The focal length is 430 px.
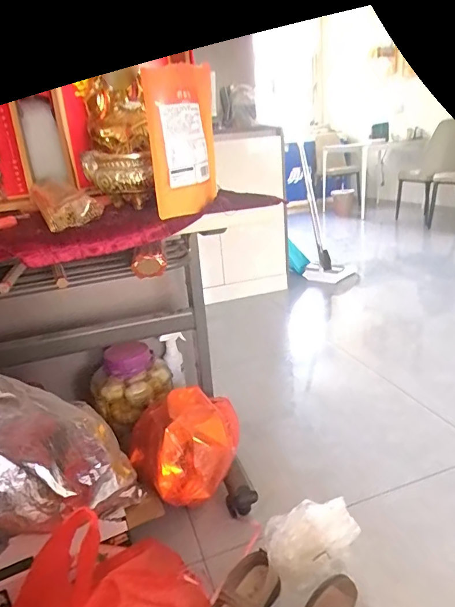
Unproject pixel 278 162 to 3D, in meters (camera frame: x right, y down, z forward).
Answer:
(0.275, -0.766, 2.360)

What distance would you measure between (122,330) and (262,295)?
148.4 cm

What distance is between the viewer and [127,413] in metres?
1.085

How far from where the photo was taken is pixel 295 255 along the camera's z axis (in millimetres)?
2626

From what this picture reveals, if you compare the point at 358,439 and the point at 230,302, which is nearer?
the point at 358,439

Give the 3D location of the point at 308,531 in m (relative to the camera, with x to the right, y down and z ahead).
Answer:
(0.165, 0.462, 0.879)

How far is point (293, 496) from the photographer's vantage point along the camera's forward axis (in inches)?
40.89

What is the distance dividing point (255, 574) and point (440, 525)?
0.411m

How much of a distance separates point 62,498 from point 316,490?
2.027ft

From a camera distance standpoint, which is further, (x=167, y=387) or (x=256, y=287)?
(x=256, y=287)

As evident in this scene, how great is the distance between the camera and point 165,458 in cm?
87.1

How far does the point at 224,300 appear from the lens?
239.4 cm

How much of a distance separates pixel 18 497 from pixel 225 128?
2.083 meters

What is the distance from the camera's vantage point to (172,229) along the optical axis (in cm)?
65.9

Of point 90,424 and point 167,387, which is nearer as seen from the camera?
point 90,424

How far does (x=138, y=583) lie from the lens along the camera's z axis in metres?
0.670

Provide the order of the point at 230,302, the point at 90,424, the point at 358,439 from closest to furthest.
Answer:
the point at 90,424, the point at 358,439, the point at 230,302

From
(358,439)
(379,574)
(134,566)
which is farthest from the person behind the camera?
(358,439)

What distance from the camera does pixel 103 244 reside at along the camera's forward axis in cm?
60.9

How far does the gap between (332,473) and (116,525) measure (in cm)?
55.2

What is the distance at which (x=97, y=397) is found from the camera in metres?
1.051

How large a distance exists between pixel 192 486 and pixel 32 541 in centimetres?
30.0

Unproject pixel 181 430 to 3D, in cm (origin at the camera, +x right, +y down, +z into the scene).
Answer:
(-9.7, 26.4, 90.2)
